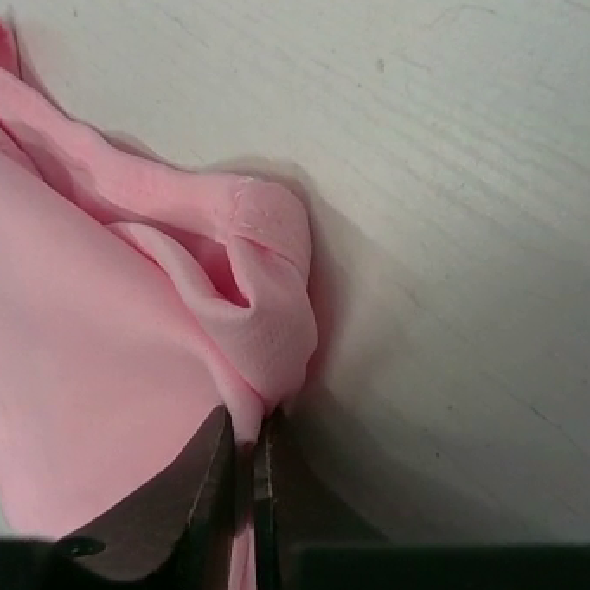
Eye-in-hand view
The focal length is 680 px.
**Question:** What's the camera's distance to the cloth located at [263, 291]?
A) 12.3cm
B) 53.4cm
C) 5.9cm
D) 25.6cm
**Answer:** A

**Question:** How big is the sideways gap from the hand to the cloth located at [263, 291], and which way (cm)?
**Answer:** right by 0.4cm

